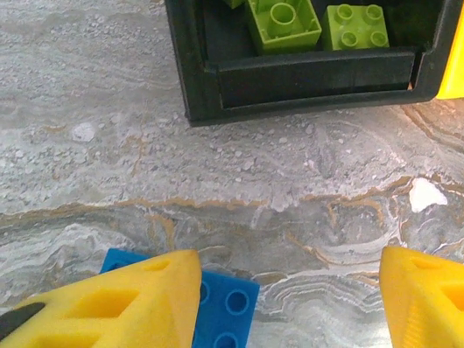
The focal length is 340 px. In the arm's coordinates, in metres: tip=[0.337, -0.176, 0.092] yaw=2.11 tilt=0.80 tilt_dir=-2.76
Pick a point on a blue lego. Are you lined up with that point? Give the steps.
Blue lego: pixel (225, 306)
Going straight down, the gripper lands at: (263, 264)
Gap right in the image ≈ -0.016 m
Gap up in the image ≈ -0.016 m
Image right, in the arm's axes = (cos(yaw), sin(yaw)) = (cos(2.11), sin(2.11)) = (-0.513, 0.858)
Image up, in the arm's axes = (-sin(yaw), cos(yaw)) = (-0.858, -0.513)
Move = gap right * image right + gap up * image up = -0.016 * (-0.513, 0.858) + (-0.016) * (-0.858, -0.513) = (0.022, -0.006) m
New position = tip + move = (0.337, -0.176) + (0.022, -0.006) = (0.359, -0.182) m
Length of the move = sqrt(0.022^2 + (-0.006)^2) = 0.023 m
Lined up (within 0.02 m)? 0.023 >= 0.02, so no
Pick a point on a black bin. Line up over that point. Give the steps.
Black bin: pixel (305, 81)
Going straight down, the gripper lands at: (263, 264)
Gap right in the image ≈ 0.014 m
Gap up in the image ≈ 0.077 m
Image right, in the arm's axes = (cos(yaw), sin(yaw)) = (cos(2.11), sin(2.11)) = (-0.513, 0.858)
Image up, in the arm's axes = (-sin(yaw), cos(yaw)) = (-0.858, -0.513)
Move = gap right * image right + gap up * image up = 0.014 * (-0.513, 0.858) + 0.077 * (-0.858, -0.513) = (-0.073, -0.027) m
New position = tip + move = (0.337, -0.176) + (-0.073, -0.027) = (0.264, -0.203) m
Length of the move = sqrt((-0.073)^2 + (-0.027)^2) = 0.078 m
Lined up before moving (within 0.02 m)? 0.078 >= 0.02, so no
